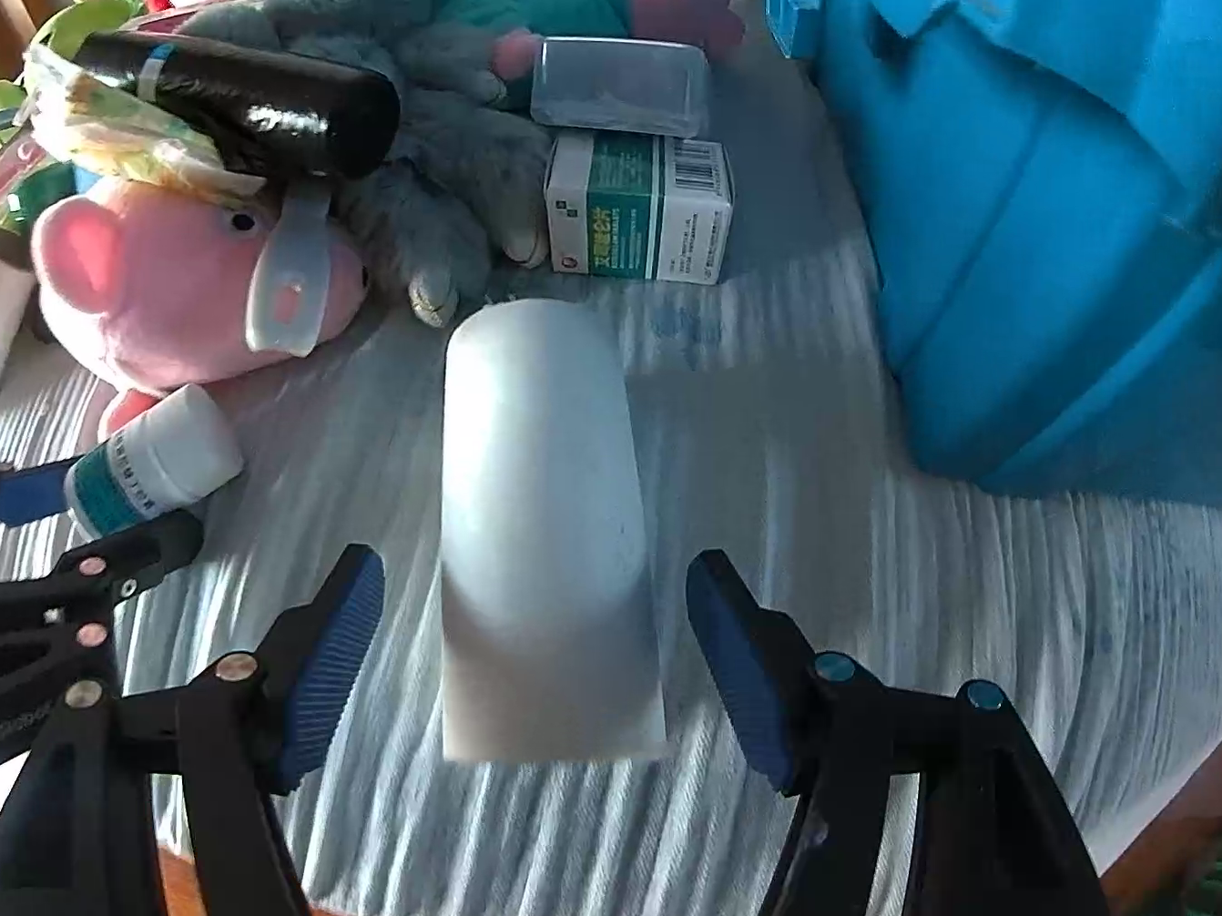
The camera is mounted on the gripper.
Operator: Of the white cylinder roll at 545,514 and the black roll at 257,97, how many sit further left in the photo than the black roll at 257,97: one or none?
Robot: None.
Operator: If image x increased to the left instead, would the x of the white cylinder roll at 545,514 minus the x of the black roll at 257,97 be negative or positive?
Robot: Negative.
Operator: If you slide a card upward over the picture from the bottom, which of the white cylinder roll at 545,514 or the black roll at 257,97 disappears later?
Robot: The black roll.
